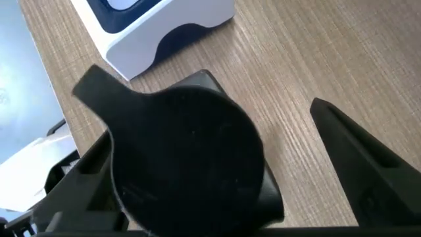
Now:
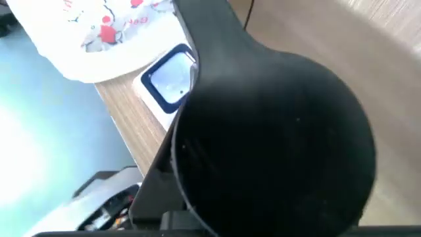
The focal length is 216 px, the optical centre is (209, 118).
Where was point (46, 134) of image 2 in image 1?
[23, 56]
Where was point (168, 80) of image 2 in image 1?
out of view
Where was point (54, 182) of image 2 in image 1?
[35, 112]
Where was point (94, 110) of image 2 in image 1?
hidden
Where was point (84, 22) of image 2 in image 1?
out of view
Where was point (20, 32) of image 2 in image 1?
out of view
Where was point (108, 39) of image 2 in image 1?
out of view
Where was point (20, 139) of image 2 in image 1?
out of view
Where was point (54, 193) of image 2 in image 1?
[35, 123]
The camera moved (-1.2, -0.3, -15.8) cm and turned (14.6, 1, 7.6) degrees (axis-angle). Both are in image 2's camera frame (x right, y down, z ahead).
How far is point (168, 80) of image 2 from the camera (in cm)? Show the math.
Match in image 1: out of view, so can't triangulate
Estimated depth: about 31.7 cm
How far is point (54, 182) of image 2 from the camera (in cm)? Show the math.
Match in image 1: (35, 112)
Lens distortion: small
With the camera's turn undone = (35, 112) rotated by (-14.6, -1, -7.6) degrees = (26, 193)
Parallax in x = 26 - 54 = -28 px
Pixels from centre = 26 - 209 = -183 px
Depth = (focal length * move right - pixels from centre * move ahead) / parallax = (216 * (-1.2) - (-183) * (-15.8)) / (-28) = (-259.2 - 2891.4) / (-28) = -3150.6 / (-28) = 112.5 cm
